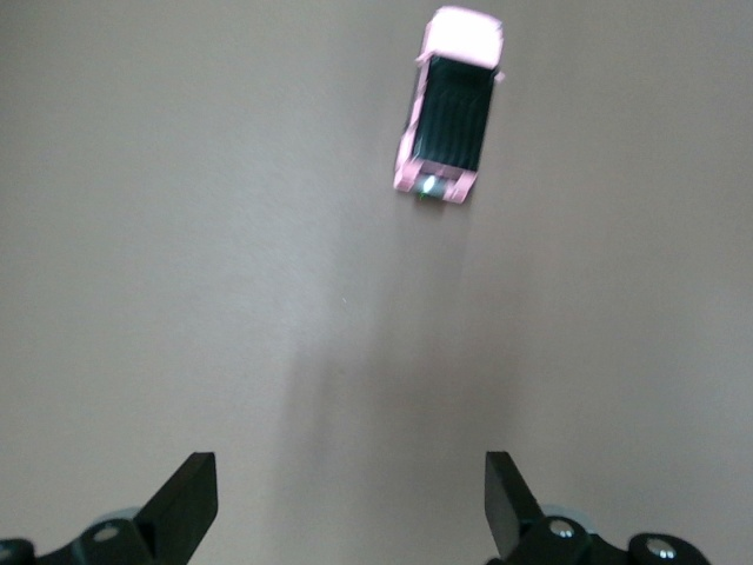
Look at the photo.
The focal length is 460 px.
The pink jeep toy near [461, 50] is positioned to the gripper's right.
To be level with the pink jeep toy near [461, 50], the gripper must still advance 13 centimeters.
